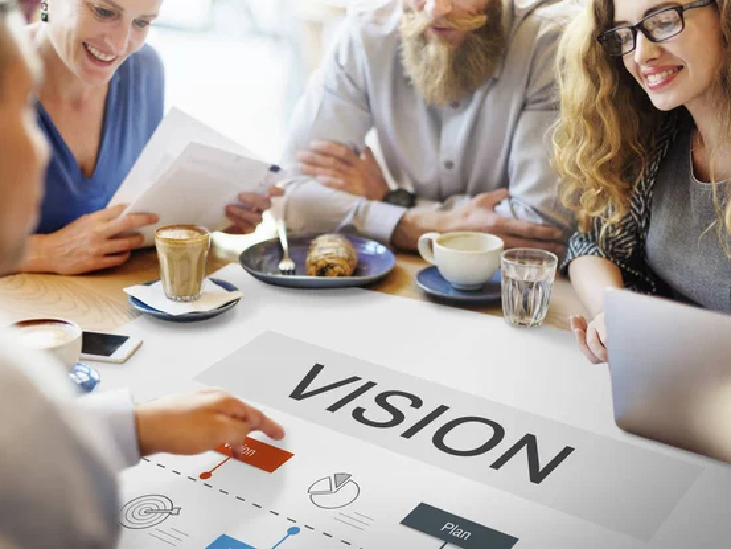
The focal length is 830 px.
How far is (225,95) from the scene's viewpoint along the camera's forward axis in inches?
137

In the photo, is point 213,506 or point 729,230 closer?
point 213,506

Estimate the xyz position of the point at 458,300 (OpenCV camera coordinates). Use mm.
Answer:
(163, 47, 1469)

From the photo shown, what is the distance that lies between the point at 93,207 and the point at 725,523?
4.69 ft

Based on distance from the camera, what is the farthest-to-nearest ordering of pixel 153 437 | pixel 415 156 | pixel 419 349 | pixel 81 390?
pixel 415 156
pixel 419 349
pixel 81 390
pixel 153 437

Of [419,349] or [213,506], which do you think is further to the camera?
[419,349]

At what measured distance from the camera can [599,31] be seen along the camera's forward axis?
4.86ft

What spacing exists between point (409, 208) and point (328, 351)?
67 centimetres

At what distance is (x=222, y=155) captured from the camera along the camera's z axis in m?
1.54

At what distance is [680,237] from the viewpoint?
1488mm

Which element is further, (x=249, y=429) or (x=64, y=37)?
(x=64, y=37)

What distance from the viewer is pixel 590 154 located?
155 centimetres

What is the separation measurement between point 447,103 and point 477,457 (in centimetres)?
112

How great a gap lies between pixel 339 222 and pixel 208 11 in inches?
70.6

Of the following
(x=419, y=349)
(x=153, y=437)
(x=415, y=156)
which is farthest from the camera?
(x=415, y=156)

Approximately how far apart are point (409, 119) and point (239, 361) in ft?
3.21

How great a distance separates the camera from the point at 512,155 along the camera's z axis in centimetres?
189

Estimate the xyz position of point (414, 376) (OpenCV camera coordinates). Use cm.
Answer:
(7, 15, 121)

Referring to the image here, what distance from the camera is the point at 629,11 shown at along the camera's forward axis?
138cm

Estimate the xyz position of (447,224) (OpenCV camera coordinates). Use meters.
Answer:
(0.18, -0.11, 1.78)

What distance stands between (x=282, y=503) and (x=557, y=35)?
1.32 metres

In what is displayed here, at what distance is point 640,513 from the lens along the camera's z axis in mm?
925

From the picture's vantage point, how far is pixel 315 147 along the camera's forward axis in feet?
6.44
